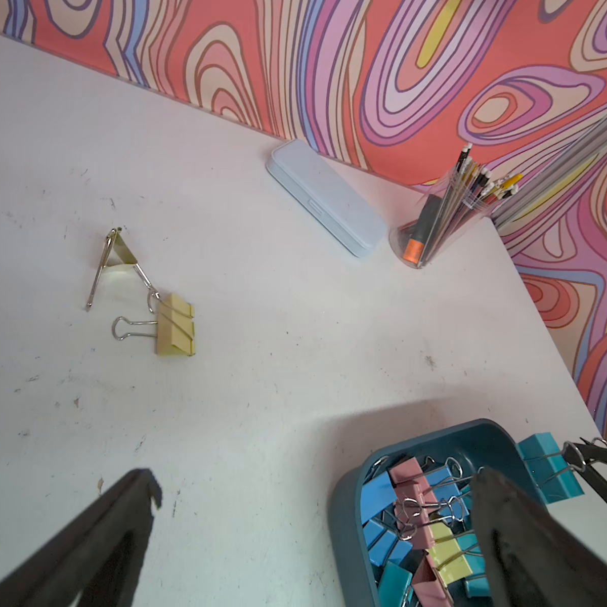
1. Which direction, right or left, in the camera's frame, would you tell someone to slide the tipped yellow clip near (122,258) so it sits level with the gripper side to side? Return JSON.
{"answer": "right"}
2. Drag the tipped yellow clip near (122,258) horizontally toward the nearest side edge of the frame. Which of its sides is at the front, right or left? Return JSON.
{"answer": "left"}
